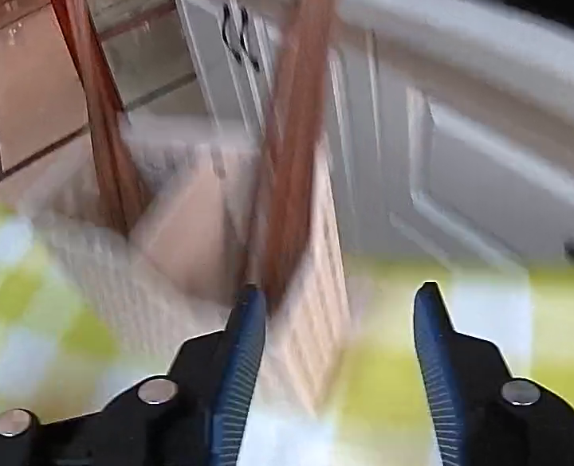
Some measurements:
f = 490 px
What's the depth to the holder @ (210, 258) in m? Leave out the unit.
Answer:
0.280
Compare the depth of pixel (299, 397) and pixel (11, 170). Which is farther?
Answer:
pixel (11, 170)
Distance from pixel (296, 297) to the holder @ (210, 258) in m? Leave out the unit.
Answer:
0.078
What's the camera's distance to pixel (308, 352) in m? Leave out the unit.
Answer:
0.249
